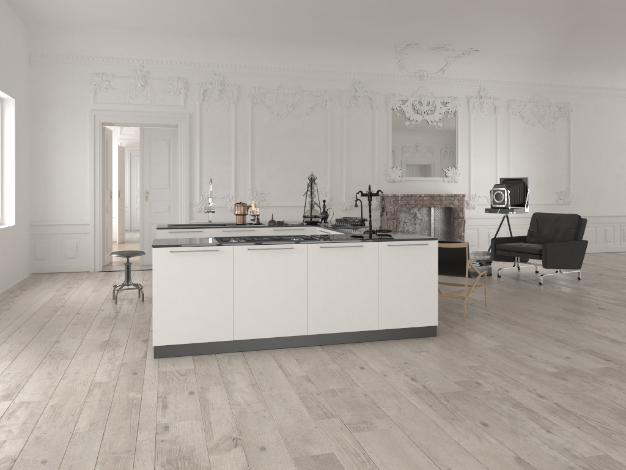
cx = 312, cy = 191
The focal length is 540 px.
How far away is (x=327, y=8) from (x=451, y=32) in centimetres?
232

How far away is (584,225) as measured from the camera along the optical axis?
7944 mm

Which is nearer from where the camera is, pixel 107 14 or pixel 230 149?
pixel 107 14

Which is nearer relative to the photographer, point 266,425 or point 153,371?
point 266,425

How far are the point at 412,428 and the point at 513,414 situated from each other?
66 cm

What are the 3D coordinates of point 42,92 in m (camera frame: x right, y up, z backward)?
(-4.27, 1.56, -8.53)

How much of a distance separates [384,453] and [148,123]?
7.47 m

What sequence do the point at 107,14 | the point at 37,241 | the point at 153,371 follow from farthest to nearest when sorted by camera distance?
the point at 37,241, the point at 107,14, the point at 153,371

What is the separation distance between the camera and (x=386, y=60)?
9914mm

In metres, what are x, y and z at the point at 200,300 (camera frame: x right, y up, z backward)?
(-0.90, -0.86, -4.30)

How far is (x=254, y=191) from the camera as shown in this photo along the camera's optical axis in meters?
9.38

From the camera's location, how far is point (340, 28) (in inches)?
330

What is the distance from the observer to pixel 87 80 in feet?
28.5

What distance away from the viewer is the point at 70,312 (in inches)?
229

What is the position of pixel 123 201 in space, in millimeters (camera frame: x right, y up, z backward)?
(-4766, -249, -13568)

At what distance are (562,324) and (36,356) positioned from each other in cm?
474

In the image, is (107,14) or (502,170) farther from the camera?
(502,170)

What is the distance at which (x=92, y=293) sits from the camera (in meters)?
6.88

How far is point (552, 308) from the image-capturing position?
603 cm

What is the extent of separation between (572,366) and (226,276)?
2.72 metres

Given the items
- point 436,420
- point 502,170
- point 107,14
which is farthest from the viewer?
point 502,170

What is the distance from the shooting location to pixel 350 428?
2.98 m

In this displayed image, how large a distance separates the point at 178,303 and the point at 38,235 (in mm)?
5367
